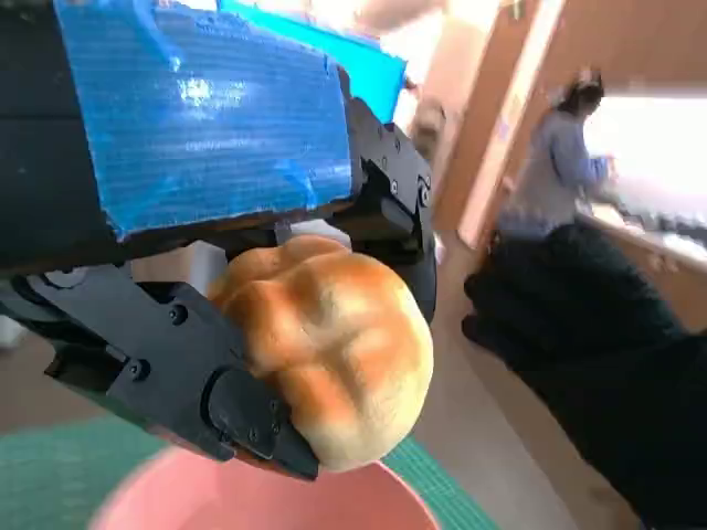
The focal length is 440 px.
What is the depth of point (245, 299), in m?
0.109
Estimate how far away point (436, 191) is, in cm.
440.4
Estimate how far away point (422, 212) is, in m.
0.136
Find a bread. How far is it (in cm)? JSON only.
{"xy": [335, 328], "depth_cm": 10.7}
